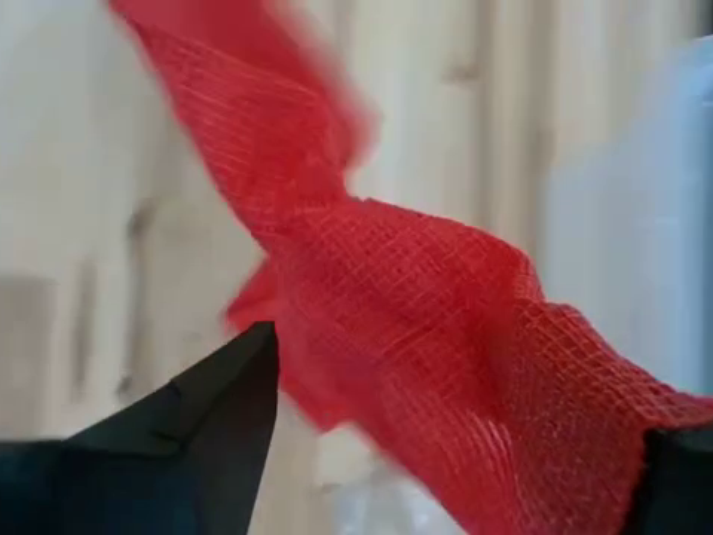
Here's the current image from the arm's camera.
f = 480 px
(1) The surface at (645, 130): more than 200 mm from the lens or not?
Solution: yes
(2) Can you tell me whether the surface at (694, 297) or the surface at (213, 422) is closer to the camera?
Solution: the surface at (213, 422)
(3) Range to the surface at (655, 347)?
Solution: 378 mm
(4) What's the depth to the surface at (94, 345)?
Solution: 308 mm
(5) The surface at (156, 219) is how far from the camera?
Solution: 318 mm
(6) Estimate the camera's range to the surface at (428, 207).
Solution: 351 mm
